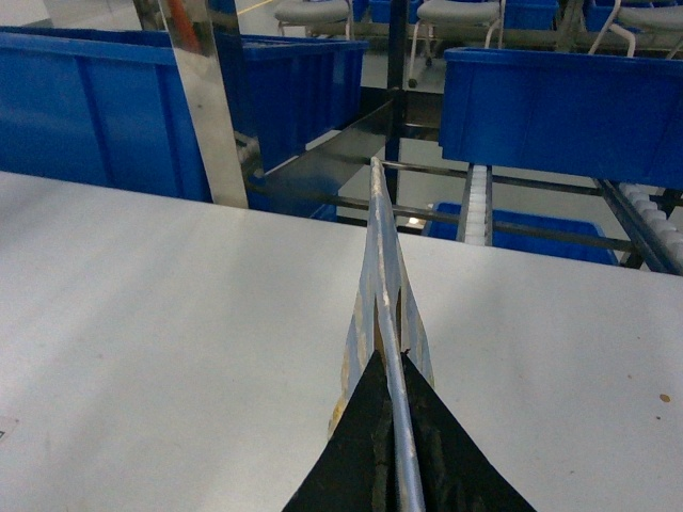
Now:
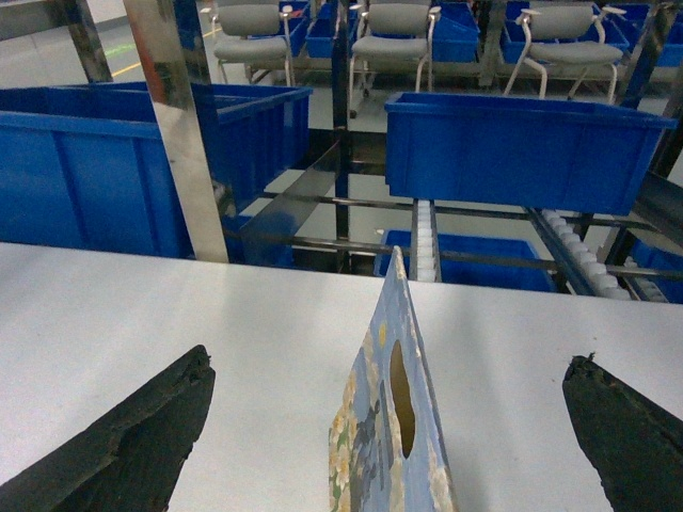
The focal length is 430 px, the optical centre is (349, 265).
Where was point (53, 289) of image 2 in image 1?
[62, 224]
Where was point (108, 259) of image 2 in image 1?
[121, 197]
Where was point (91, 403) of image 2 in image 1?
[73, 346]
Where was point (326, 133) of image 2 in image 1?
[378, 92]
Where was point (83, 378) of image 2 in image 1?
[71, 317]
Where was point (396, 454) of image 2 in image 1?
hidden
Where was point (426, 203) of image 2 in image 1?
[482, 168]
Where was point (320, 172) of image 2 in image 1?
[369, 134]
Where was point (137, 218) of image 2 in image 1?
[159, 157]
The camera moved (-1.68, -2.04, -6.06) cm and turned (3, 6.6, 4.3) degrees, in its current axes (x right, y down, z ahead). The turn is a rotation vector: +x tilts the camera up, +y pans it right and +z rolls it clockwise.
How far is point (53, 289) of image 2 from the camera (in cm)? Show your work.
In image 1: (62, 224)
Lens distortion: small
Without the rotation = (62, 224) rotated by (-3, -6.6, -4.3) degrees = (-17, 269)
Shift in x = -17 - 53 = -70 px
Pixels from centre = -17 - 349 = -366 px
Depth = (focal length * move right - pixels from centre * move ahead) / shift = (430 * (-1.68) - (-366) * (-6.06)) / (-70) = (-722.4 - 2217.96) / (-70) = -2940.36 / (-70) = 42.0 cm
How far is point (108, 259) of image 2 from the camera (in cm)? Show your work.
In image 1: (121, 197)
Lens distortion: small
Without the rotation = (121, 197) rotated by (-3, -6.6, -4.3) degrees = (51, 236)
Shift in x = 51 - 108 = -57 px
Pixels from centre = 51 - 349 = -298 px
Depth = (focal length * move right - pixels from centre * move ahead) / shift = (430 * (-1.68) - (-298) * (-6.06)) / (-57) = (-722.4 - 1805.88) / (-57) = -2528.28 / (-57) = 44.4 cm
